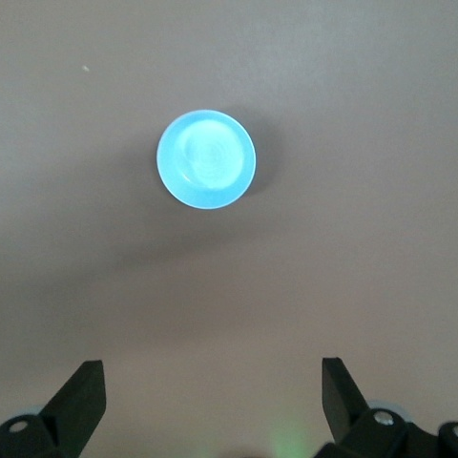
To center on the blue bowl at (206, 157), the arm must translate left.
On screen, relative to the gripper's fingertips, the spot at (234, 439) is lower.
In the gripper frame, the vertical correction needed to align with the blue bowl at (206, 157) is 11.7 cm up.
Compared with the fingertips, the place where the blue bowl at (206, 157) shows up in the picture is higher.
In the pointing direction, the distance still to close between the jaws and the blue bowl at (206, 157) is 34.0 cm.
